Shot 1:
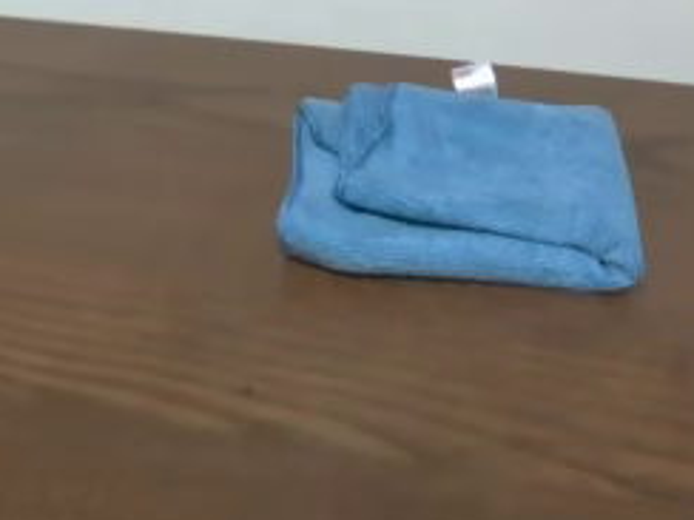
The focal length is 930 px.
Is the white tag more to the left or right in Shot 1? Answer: right
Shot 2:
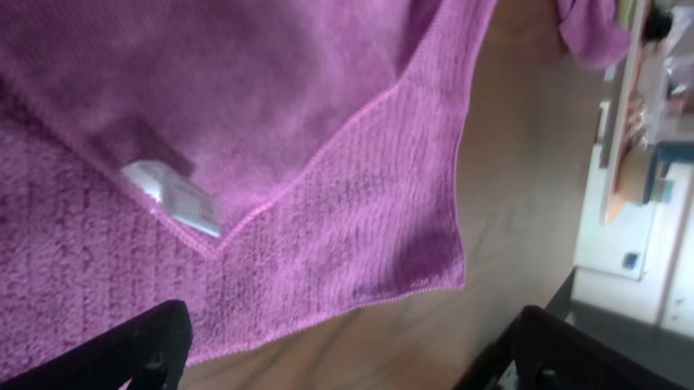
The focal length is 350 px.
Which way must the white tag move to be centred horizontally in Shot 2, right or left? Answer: right
